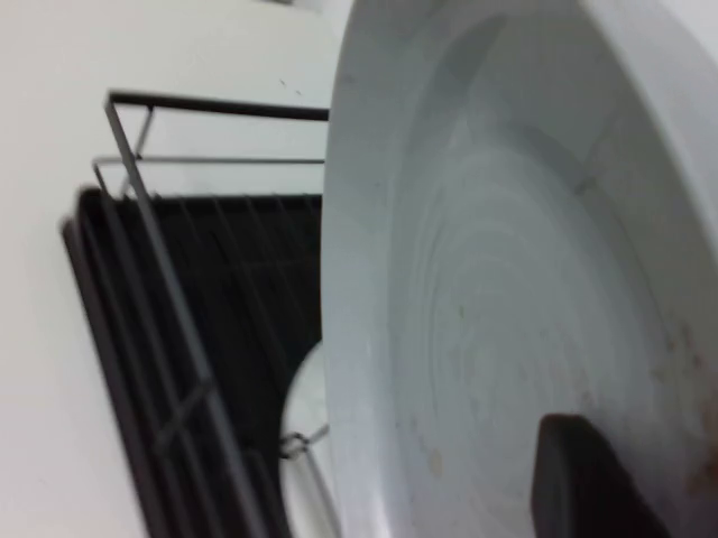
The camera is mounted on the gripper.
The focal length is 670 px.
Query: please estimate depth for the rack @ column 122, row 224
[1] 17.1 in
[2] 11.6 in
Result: 1
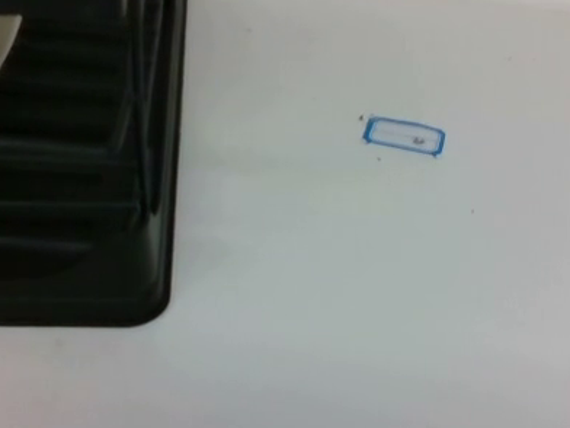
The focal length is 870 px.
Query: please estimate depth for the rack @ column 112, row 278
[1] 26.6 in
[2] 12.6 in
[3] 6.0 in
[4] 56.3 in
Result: 2
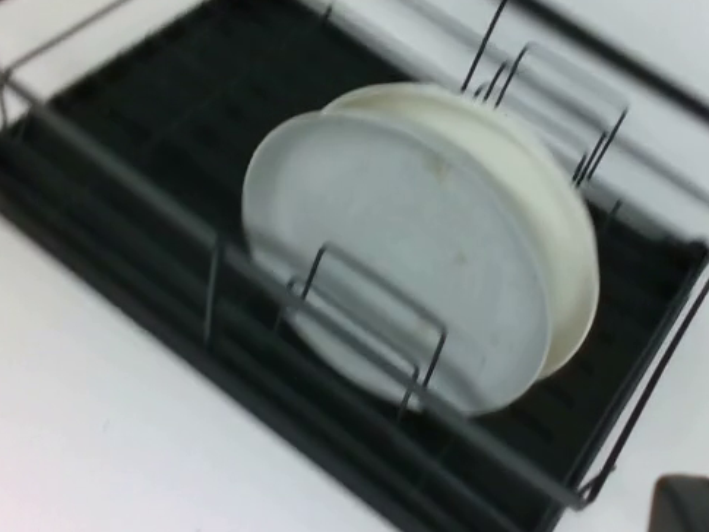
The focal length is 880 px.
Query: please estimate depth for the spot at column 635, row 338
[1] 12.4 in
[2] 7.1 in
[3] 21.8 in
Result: 3
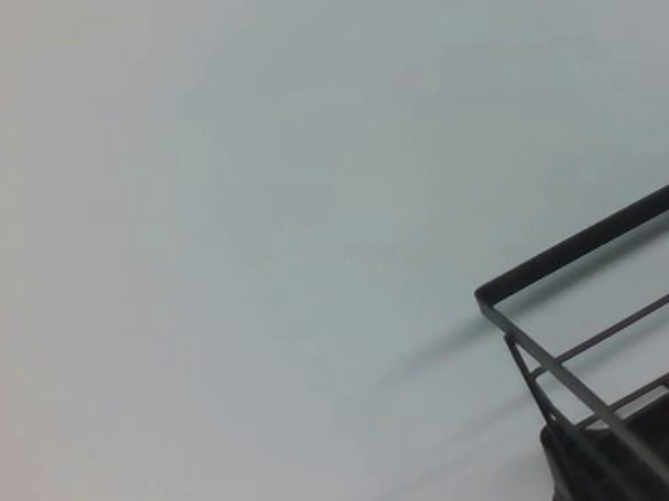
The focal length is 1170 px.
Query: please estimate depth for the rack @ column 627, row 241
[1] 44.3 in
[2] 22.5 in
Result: 2
